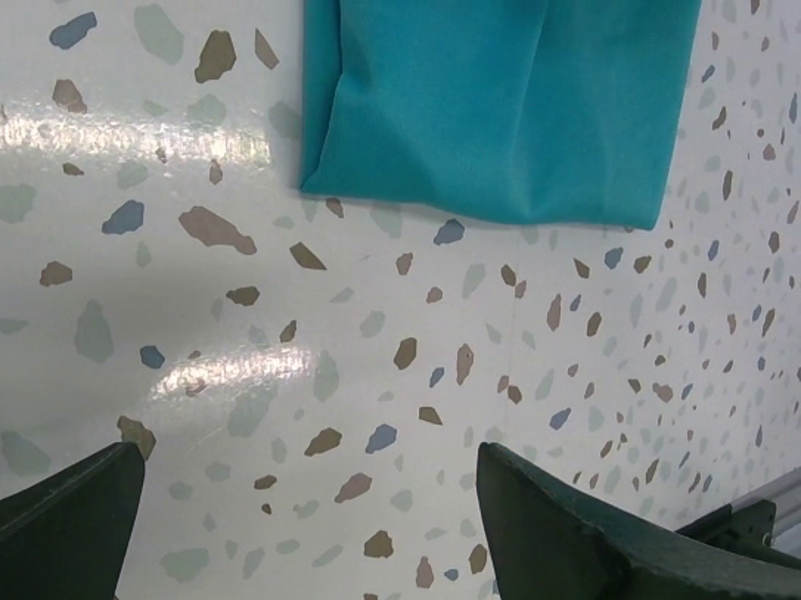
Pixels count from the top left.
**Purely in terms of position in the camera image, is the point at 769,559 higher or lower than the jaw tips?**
In the camera image, the point at 769,559 appears lower than the jaw tips.

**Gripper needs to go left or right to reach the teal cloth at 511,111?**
Right, no doubt.

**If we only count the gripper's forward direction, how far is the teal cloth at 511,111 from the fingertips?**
Looks like 15.3 cm.

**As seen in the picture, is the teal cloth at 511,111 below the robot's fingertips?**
No.

